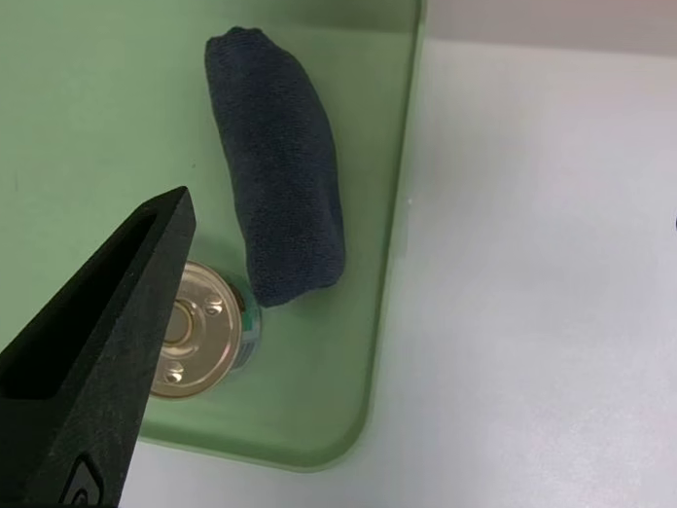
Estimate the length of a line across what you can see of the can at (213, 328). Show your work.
True size ≈ 5.5 cm
Edge pixels: (196, 393), (227, 278)
Apparent size = √((227 - 196)² + (393 - 278)²) = 119 px
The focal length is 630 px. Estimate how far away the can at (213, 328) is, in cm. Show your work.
Distance = focal length · true size / apparent size = 630 · 5.5 / 119 = 29.1 cm
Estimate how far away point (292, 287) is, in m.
0.279
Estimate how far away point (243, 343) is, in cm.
30.1
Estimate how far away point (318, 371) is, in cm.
32.1
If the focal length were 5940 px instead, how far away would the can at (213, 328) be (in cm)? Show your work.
Distance = focal length · true size / apparent size = 5940 · 5.5 / 119 = 274.5 cm
